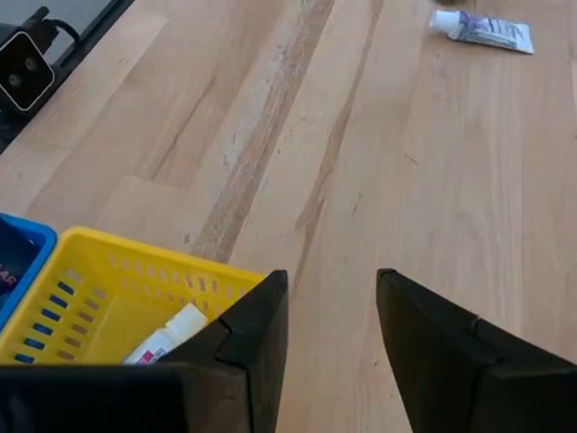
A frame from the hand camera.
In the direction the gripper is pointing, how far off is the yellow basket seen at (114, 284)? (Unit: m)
0.096 meters.
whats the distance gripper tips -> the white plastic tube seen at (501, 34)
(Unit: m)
0.372 meters.
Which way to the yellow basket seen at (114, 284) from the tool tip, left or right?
Left.
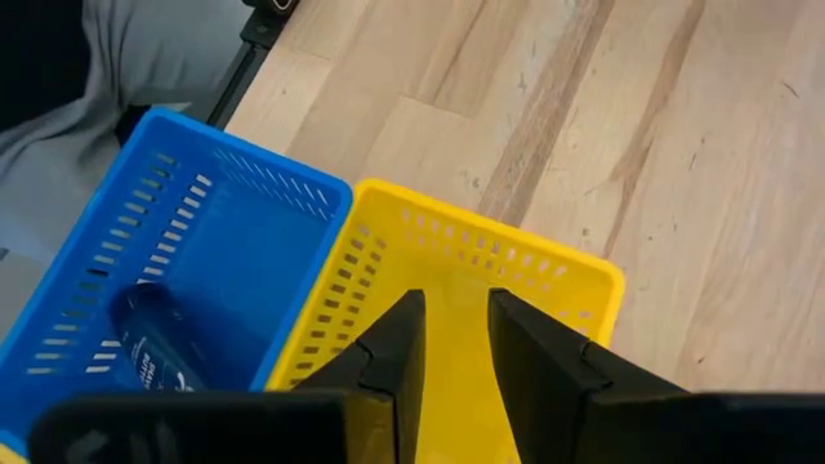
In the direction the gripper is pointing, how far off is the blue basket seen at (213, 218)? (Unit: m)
0.129 meters.
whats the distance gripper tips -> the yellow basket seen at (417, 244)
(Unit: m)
0.102 meters.
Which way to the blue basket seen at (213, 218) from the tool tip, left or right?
Left.
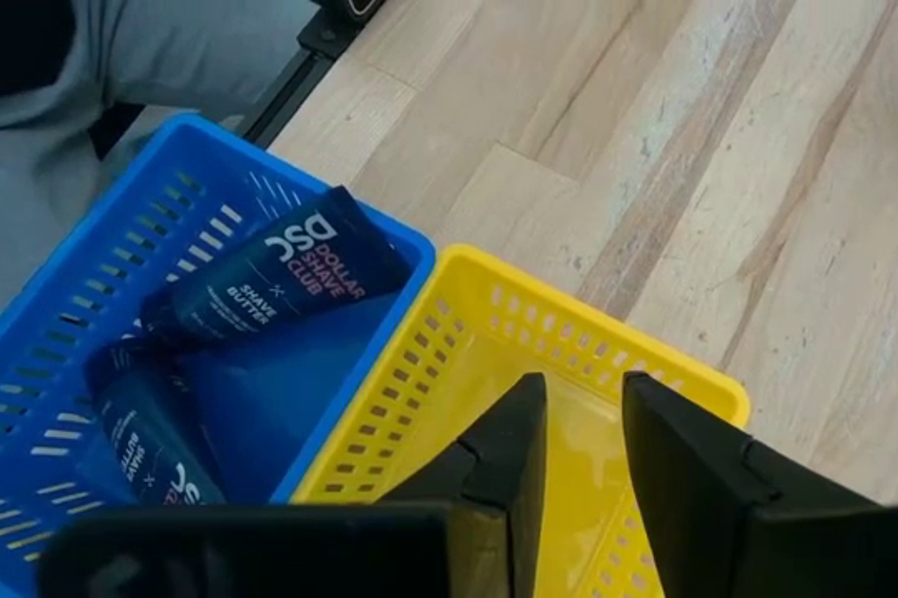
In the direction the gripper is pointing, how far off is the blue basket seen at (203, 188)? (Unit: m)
0.117 meters.
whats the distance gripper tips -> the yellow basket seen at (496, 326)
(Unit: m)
0.113 meters.
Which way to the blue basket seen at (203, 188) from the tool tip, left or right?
Left.
